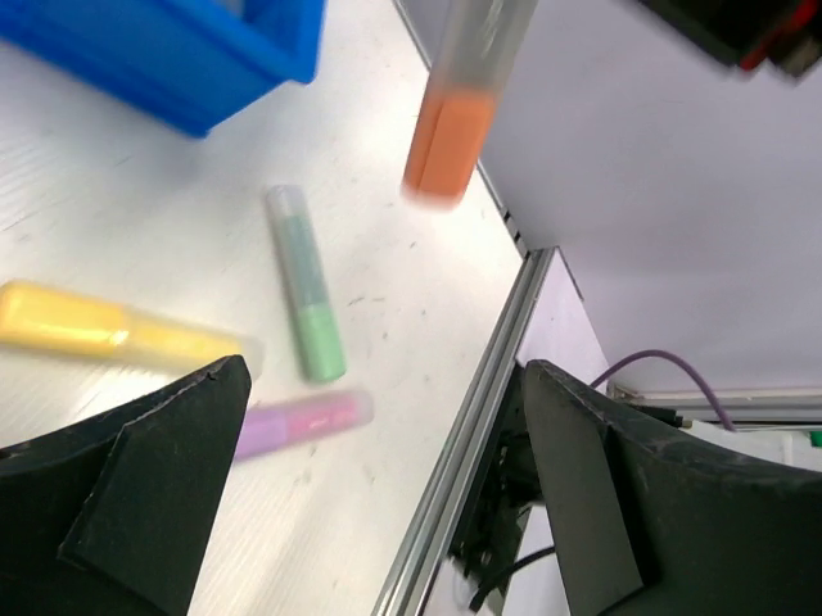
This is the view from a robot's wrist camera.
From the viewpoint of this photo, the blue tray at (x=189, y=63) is 21 centimeters away.
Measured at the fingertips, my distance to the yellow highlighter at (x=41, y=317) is 14 centimeters.
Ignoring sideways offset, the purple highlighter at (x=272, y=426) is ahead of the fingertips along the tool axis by 4 centimeters.
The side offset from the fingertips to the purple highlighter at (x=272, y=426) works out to 6 centimeters to the left.
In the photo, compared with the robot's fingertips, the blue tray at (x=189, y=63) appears higher.
